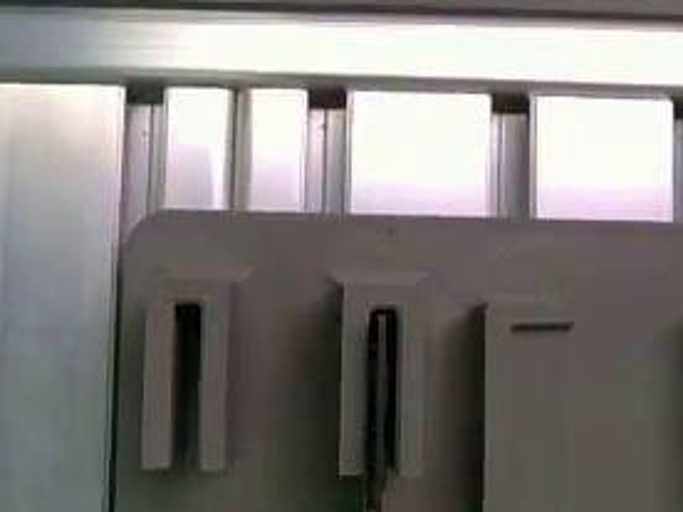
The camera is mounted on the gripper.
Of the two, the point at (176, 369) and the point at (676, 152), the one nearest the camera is the point at (176, 369).
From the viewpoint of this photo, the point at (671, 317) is 21 centimeters away.
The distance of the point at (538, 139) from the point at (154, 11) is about 9 centimeters.
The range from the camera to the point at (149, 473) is 20 centimeters.
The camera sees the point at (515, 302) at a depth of 20 centimeters.
